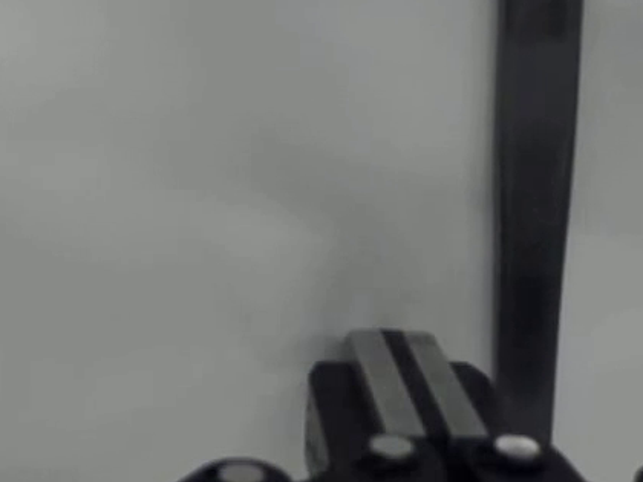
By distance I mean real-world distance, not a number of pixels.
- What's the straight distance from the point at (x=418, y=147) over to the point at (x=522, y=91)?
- 1.7 centimeters.
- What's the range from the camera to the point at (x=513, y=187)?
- 16.6 centimeters.
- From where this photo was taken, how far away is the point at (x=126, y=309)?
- 16.6 centimeters.
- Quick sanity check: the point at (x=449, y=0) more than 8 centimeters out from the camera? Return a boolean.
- True
